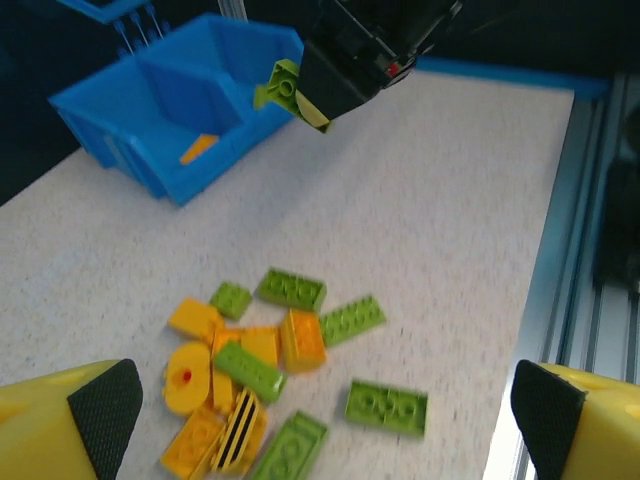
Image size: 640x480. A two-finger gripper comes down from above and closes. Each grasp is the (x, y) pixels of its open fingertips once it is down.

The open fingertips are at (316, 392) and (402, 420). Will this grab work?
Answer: No

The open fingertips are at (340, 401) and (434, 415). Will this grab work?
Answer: Yes

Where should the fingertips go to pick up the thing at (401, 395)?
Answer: [[380, 446], [391, 380]]

